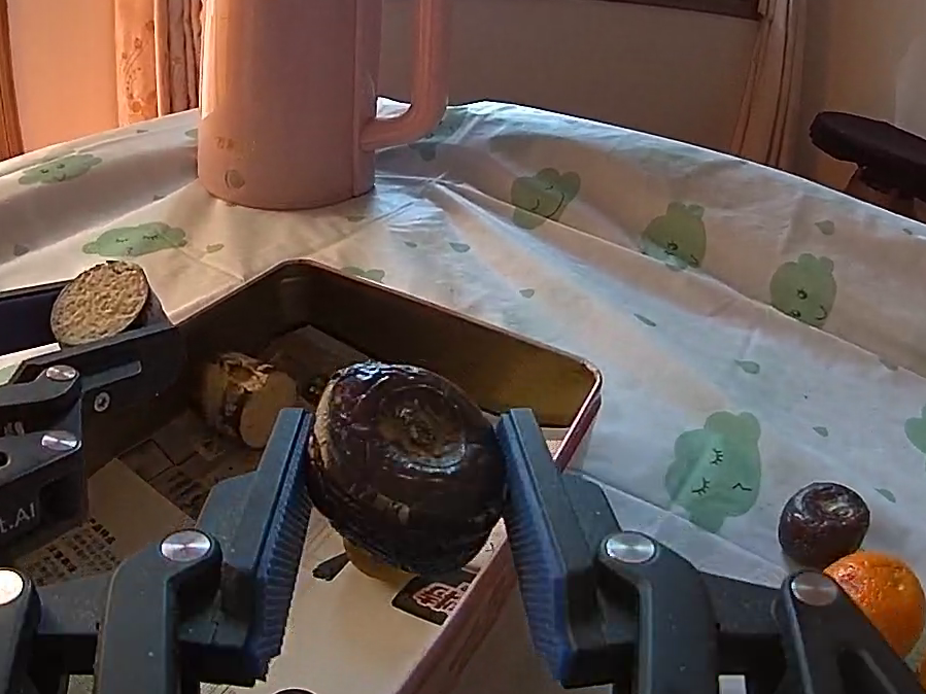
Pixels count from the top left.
Q1. Does the width of the dark wrinkled fruit at pixel (407,475) exceed 5 centimeters? True or false?
A1. false

Q2. Toward which side of the frame must the dark wrinkled fruit at pixel (407,475) be moved to get to the smaller orange at pixel (877,581)? Say left or right.
A2. right

Q3. On screen, relative to the dark wrinkled fruit at pixel (407,475), is the smaller orange at pixel (877,581) up or down?
A3. down

